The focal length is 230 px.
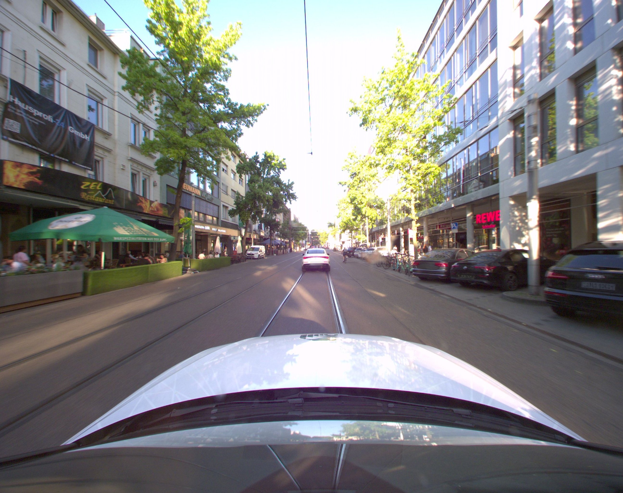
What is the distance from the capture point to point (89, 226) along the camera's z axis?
911 cm

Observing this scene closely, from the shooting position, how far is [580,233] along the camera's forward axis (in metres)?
11.2

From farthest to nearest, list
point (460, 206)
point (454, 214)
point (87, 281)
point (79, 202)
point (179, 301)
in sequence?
point (454, 214) → point (460, 206) → point (79, 202) → point (87, 281) → point (179, 301)

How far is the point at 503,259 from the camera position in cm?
808

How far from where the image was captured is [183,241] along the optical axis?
56.0 feet

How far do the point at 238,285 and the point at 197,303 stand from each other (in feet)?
10.2

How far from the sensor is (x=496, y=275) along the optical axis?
7730 mm

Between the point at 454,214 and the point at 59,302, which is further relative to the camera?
the point at 454,214

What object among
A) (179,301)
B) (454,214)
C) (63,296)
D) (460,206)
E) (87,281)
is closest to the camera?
(179,301)

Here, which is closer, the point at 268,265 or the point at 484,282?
the point at 484,282

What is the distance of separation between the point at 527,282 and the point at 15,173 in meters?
17.8

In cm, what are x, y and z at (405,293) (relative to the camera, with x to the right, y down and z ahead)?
(298, 161, 780)

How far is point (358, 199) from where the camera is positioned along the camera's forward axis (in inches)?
1078

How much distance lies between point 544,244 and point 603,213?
7.03 metres

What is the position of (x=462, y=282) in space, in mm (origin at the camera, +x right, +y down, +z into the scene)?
(5922, 1479, 9402)

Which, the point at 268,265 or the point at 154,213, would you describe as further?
the point at 268,265

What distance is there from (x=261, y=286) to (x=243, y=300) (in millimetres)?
2479

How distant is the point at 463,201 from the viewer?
15.0 m

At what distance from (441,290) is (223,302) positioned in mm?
7574

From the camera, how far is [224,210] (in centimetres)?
3394

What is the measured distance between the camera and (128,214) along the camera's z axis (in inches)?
531

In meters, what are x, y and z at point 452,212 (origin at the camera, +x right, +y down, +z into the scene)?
(10.53, -2.50, 17.91)

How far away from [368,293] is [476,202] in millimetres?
11058
